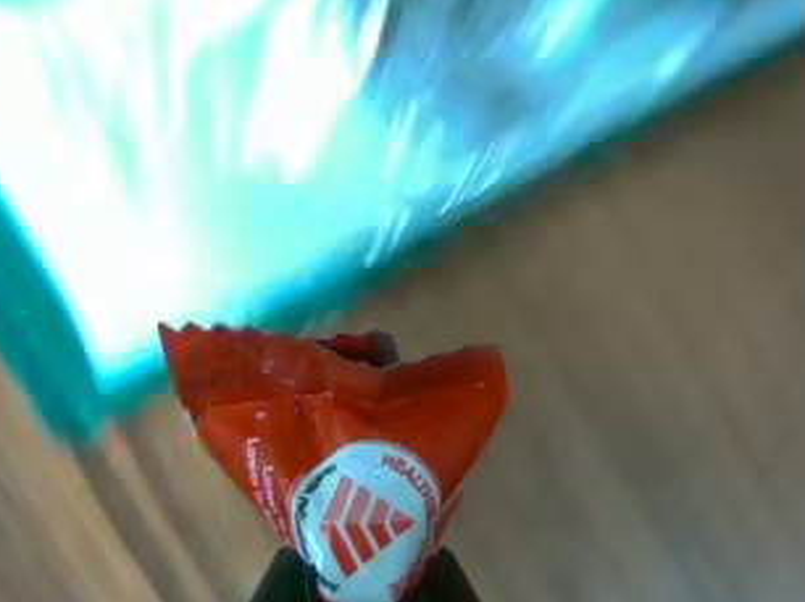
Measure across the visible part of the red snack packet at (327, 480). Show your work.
Actual size ≈ 2.7 cm
Opposite edges: (321, 595), (335, 341)
Apparent size = √((335 − 321)² + (595 − 341)²) = 254 px
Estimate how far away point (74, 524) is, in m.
0.140
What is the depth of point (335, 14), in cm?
12.9
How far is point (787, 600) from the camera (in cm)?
13.6
